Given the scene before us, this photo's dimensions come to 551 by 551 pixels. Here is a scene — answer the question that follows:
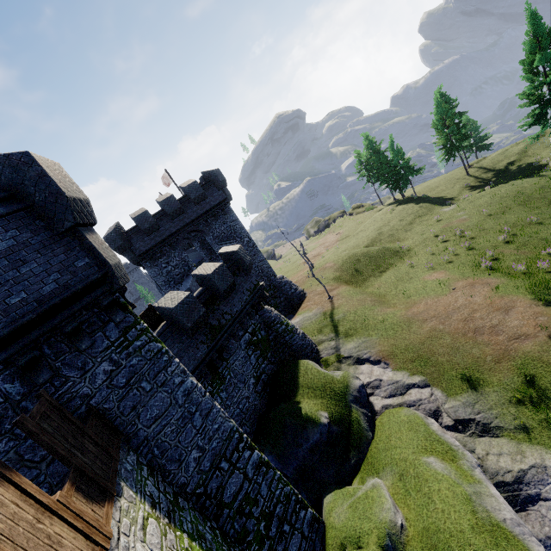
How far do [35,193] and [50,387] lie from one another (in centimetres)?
445

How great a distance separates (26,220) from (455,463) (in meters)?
15.4

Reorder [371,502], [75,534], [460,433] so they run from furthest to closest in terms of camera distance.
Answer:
[460,433], [371,502], [75,534]

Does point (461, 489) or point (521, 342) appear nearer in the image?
point (461, 489)

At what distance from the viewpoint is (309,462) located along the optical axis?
1395 centimetres

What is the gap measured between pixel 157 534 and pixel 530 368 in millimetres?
15260

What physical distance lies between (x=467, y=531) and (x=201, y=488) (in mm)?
7476

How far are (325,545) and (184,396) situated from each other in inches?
337

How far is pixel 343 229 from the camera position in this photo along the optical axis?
55.8 metres

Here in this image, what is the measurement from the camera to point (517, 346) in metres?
13.1

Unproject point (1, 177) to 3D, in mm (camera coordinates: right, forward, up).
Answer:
(-6158, 6188, 2195)

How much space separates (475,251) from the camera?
23031mm

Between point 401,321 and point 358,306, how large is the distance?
4.35 m

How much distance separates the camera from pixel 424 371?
1520 centimetres

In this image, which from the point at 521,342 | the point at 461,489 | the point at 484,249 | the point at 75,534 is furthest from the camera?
the point at 484,249

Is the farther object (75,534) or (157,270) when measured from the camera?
(157,270)

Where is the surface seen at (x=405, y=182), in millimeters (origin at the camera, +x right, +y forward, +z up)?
(21009, 44375, 15046)

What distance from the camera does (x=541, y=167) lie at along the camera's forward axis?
110 ft

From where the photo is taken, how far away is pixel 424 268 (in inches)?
959

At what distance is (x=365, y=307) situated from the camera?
2222 cm

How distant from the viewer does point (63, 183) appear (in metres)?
6.80

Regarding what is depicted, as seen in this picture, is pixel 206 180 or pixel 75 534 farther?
pixel 206 180

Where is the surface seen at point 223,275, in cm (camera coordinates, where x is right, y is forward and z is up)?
(-305, 1612, 3)
